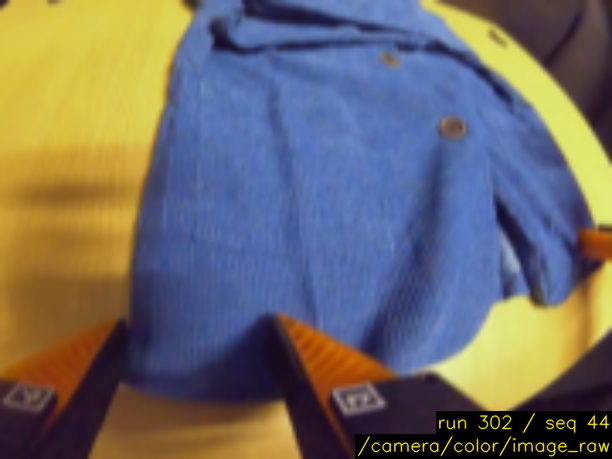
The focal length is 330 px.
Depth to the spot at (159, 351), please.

130 mm.

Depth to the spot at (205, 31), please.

231 mm.

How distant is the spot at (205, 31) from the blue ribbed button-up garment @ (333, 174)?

190 mm.

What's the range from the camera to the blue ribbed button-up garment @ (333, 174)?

200 mm.

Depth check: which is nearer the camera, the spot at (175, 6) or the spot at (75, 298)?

The spot at (75, 298).

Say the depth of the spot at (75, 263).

141 mm.

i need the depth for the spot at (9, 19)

221 mm.

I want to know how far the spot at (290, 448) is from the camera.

135 mm.

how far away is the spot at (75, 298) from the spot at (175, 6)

365 mm.

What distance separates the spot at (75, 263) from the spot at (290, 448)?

164 mm.

